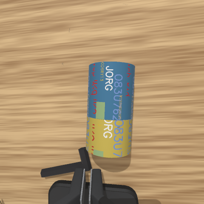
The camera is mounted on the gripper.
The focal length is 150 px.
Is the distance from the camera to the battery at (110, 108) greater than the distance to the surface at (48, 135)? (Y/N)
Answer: N.
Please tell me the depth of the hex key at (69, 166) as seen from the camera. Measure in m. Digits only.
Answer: 0.125
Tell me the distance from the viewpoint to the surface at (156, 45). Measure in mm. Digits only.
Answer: 122
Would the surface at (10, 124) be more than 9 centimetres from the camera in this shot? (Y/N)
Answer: Y.
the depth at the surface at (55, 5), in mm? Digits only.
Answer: 126
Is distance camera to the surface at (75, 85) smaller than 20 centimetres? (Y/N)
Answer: Y.
